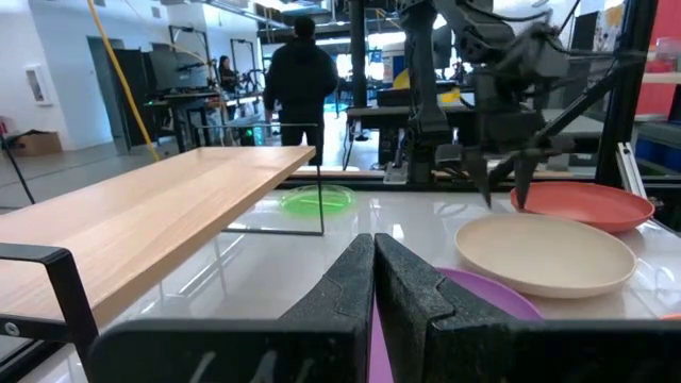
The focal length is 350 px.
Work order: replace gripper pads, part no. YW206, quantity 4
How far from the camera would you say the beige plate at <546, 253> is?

1.5 ft

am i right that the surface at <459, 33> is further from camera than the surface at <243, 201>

yes

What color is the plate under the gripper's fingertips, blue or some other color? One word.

Purple

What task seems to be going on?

Robot arms seem to be handling colored plates on a table.

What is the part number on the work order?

YW206

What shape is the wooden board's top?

Flat and rectangular

